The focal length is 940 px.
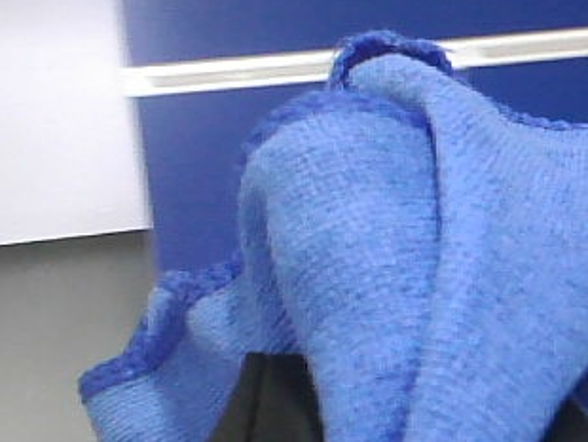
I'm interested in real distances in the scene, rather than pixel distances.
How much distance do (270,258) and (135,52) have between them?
3.123 feet

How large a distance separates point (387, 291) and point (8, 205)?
1.57m

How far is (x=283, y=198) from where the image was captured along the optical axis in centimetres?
11.7

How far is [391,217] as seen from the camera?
0.356ft

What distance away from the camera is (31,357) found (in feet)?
4.83

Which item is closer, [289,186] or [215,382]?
[289,186]

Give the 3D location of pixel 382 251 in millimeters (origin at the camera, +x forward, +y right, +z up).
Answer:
(105, 10, -3)

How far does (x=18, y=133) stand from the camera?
4.969 feet

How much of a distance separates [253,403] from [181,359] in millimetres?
72

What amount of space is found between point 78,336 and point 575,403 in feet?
4.77

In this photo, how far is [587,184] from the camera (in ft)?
0.38

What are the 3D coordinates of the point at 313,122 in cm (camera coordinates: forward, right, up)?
(11.8, 0.2, 1.2)

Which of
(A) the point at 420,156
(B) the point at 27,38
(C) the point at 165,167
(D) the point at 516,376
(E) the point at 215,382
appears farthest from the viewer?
(B) the point at 27,38

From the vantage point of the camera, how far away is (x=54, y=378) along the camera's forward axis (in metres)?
1.44

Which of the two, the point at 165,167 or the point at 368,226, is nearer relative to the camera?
the point at 368,226

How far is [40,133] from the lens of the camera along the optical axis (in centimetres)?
152.0

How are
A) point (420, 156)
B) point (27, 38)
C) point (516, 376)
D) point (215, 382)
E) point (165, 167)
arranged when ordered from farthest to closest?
1. point (27, 38)
2. point (165, 167)
3. point (215, 382)
4. point (420, 156)
5. point (516, 376)

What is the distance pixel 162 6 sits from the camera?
101.5cm

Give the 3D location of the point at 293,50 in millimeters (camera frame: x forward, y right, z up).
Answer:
(1069, -1, 195)

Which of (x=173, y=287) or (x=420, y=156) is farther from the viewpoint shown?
(x=173, y=287)

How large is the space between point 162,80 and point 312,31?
0.18 meters

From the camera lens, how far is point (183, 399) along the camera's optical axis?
17.5 centimetres
